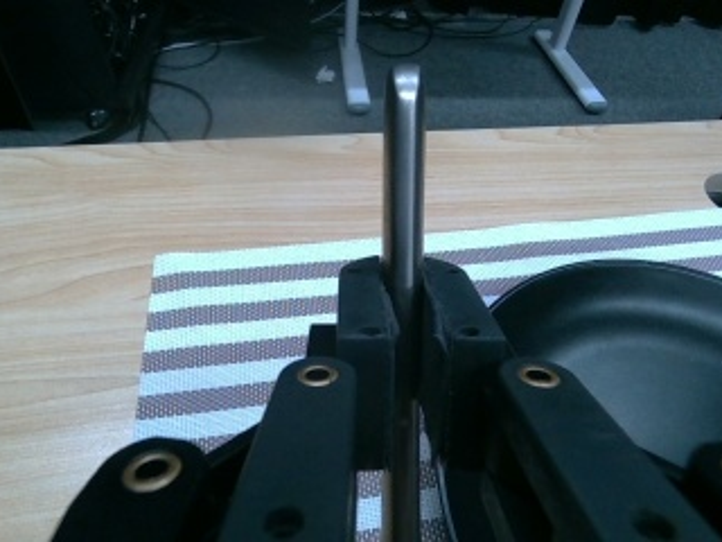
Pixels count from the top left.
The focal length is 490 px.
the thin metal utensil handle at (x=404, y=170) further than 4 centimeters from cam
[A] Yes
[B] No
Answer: A
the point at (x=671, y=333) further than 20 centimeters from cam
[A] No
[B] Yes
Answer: B
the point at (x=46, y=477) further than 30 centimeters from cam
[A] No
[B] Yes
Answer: A
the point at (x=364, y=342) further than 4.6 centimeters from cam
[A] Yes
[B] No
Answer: A
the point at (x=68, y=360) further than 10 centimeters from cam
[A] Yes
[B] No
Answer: A
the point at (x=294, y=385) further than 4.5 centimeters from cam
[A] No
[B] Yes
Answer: B
